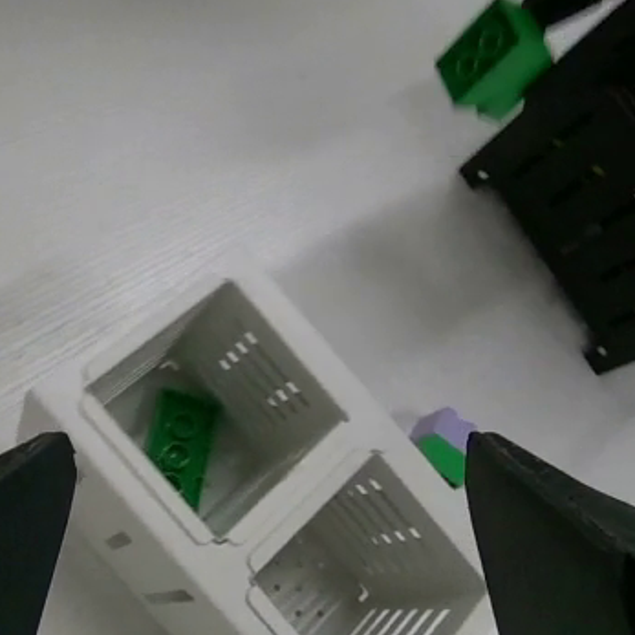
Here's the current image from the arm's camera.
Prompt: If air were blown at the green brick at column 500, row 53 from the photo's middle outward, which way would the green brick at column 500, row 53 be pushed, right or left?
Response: right

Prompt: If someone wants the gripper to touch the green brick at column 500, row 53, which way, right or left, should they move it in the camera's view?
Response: right

